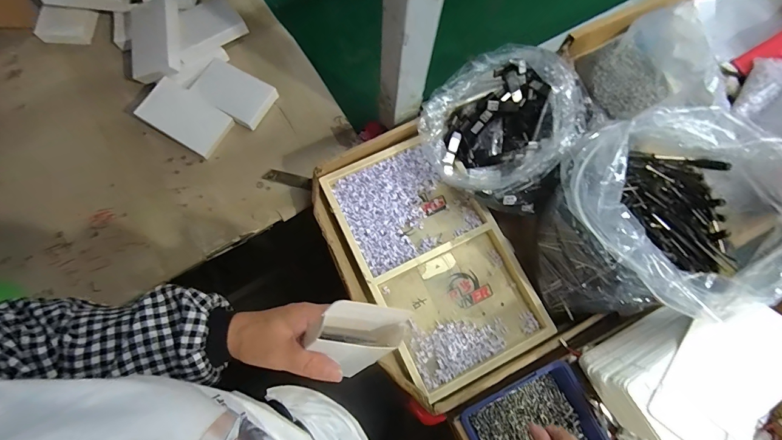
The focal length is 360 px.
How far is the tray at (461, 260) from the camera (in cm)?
48.7
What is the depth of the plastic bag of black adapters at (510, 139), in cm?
48.6
